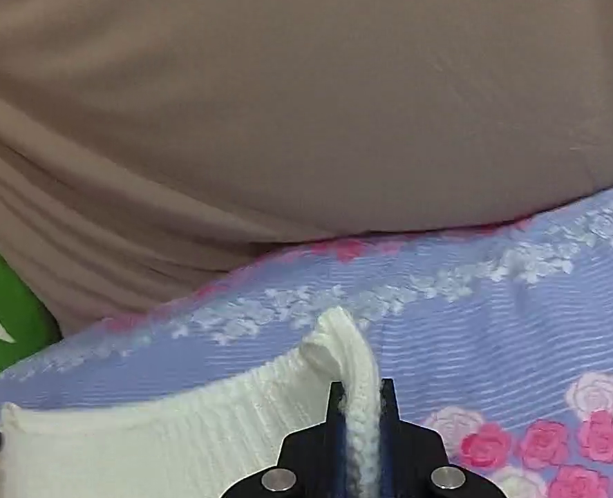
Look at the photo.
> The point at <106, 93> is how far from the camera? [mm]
383 mm.
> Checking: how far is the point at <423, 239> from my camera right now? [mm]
415 mm.
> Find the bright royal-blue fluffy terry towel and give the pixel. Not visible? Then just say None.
None
